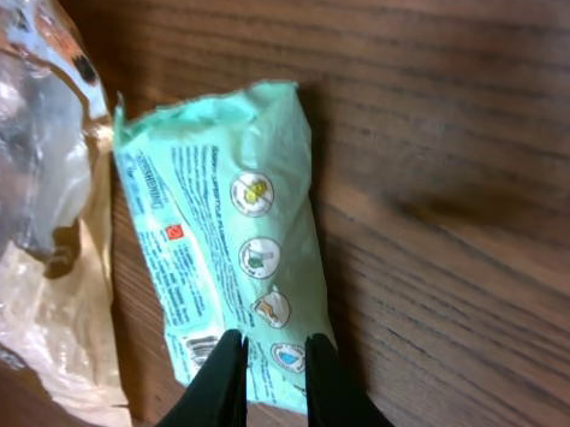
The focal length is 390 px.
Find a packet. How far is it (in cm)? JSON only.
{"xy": [231, 235], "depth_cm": 11.1}
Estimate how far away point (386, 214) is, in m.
0.126
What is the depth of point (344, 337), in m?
0.144
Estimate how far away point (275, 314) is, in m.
0.115
